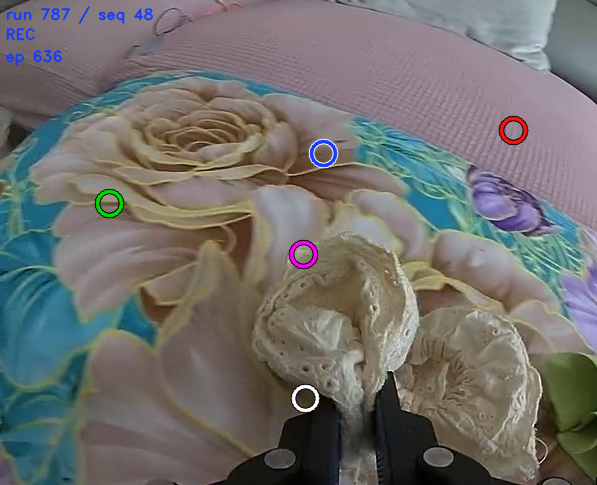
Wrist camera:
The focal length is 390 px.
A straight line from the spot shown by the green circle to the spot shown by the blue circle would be 139 millimeters long.
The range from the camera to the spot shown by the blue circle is 256 millimeters.
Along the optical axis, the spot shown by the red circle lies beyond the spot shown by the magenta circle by 206 millimeters.
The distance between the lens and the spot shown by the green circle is 200 millimeters.
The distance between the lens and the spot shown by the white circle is 145 millimeters.
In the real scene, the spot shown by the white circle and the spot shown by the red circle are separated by 345 millimeters, point to point.
